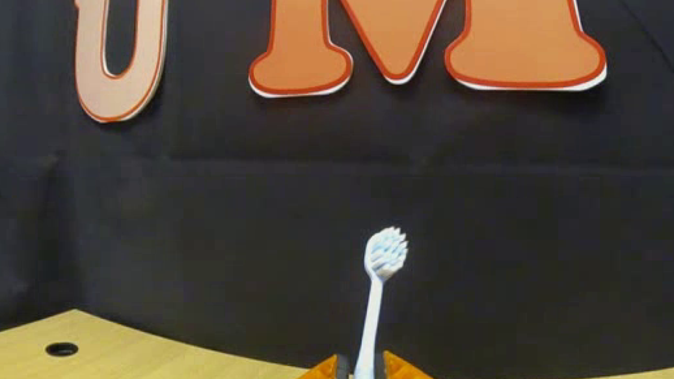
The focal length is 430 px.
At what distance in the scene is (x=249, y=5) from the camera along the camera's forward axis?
43.8cm

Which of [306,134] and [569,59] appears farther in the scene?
[306,134]

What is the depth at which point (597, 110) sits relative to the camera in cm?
32.9

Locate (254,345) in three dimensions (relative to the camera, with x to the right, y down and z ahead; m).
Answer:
(-0.118, 0.251, 0.543)

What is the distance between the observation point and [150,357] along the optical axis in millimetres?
529

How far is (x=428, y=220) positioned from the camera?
16.50 inches

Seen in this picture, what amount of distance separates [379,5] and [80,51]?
528 millimetres

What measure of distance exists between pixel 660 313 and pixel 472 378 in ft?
0.81

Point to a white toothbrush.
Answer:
(374, 296)

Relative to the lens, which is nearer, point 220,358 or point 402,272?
point 402,272

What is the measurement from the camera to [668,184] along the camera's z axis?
1.038 ft

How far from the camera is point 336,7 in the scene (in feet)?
1.31

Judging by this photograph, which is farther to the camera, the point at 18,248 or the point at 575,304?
the point at 18,248

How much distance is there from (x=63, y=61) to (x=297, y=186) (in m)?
0.54

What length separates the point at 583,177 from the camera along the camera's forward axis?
1.149 feet

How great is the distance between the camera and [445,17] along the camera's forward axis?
0.36 m

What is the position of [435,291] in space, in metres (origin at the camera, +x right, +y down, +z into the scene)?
(0.107, 0.127, 0.436)

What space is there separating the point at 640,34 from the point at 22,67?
0.97 m
